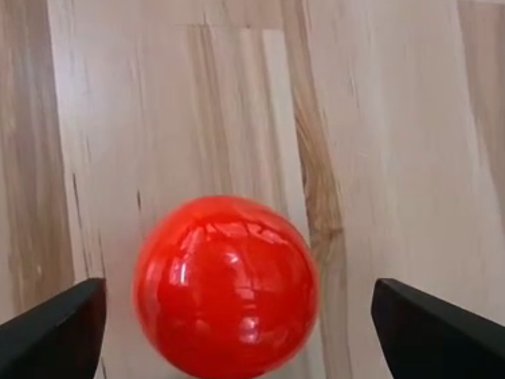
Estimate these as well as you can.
<question>The red ball at <224, 307> is how far from the camera, in centimetres?</question>
<answer>12</answer>
